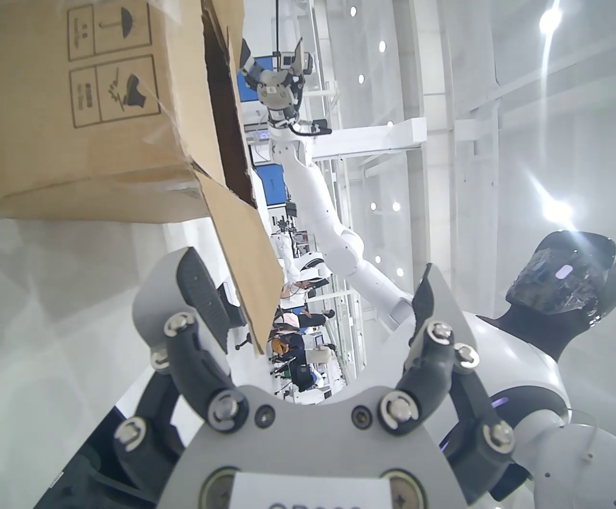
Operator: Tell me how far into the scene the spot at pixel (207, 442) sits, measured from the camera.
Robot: Estimated at 5.3 cm.
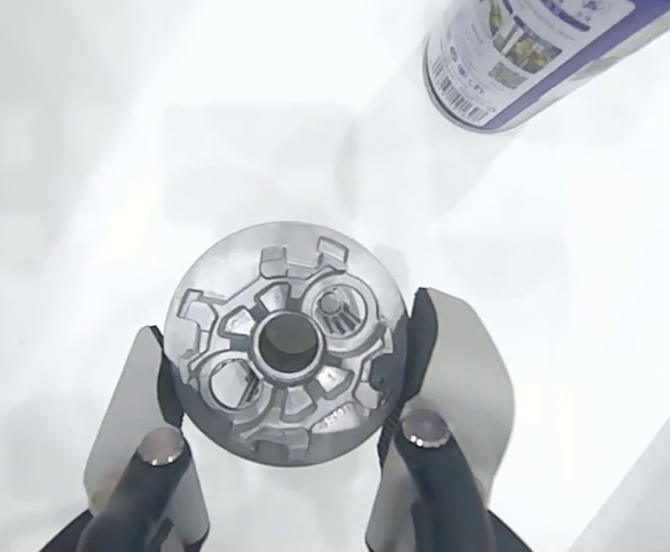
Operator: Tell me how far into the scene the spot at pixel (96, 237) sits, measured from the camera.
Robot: Estimated at 16.3 cm.
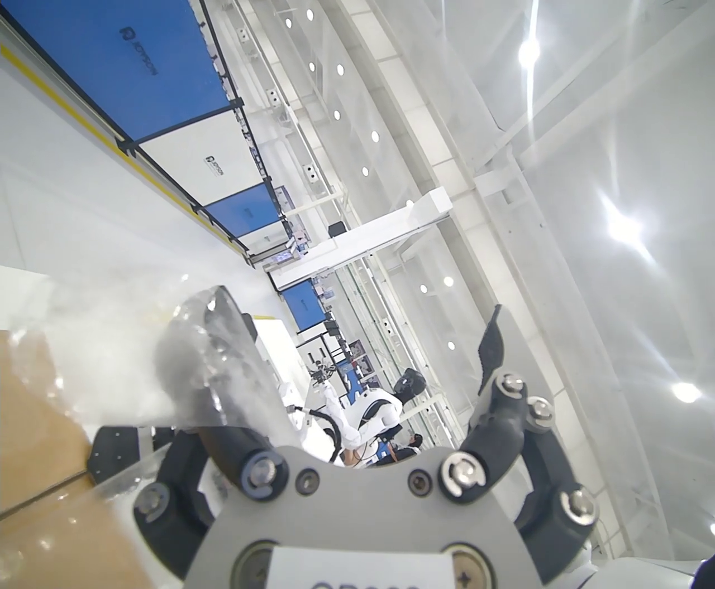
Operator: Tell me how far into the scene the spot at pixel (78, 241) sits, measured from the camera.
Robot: Estimated at 138.8 cm.
